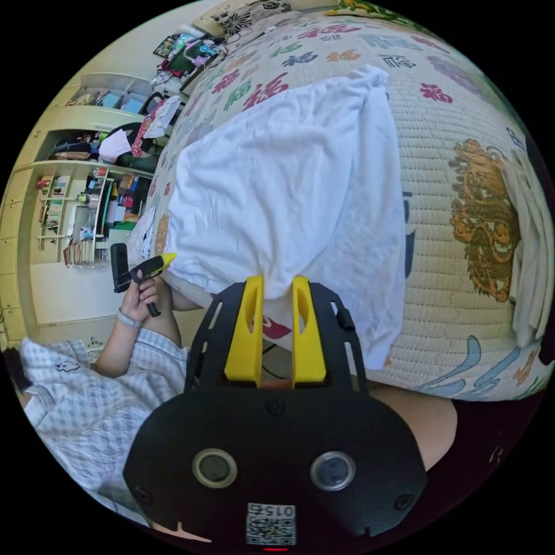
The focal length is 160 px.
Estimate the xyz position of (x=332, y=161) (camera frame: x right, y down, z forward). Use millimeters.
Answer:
(43, -93, 102)

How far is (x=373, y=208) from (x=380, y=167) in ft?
0.11

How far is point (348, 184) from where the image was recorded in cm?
10.2

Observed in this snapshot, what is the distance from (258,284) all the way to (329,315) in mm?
49

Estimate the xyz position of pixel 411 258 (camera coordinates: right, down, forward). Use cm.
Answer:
(8.8, -1.5, 8.4)

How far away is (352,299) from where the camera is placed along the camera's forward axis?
109mm

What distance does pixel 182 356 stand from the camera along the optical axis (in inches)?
11.06

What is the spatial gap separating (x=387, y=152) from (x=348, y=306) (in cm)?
12.3

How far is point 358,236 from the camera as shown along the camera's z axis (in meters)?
0.10

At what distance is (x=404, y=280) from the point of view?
8.8cm

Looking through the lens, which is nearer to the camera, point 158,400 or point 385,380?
point 385,380

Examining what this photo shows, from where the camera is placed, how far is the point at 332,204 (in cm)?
10.9

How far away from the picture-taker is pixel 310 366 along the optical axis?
6.1 cm

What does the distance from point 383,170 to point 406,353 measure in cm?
13.3

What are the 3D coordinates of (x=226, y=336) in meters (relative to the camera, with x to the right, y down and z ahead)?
(-0.025, 0.026, 0.074)

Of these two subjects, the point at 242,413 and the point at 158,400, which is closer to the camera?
the point at 242,413

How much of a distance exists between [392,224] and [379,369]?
0.354 ft

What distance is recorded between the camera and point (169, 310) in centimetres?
35.9

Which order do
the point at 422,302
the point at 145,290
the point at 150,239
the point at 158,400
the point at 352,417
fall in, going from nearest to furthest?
the point at 352,417 → the point at 422,302 → the point at 158,400 → the point at 145,290 → the point at 150,239

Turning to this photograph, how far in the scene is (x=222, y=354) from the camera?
0.216 ft

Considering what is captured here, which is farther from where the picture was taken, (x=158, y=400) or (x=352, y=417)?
(x=158, y=400)

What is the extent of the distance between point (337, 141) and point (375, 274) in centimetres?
10.9

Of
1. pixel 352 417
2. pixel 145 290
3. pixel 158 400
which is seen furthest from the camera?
pixel 145 290
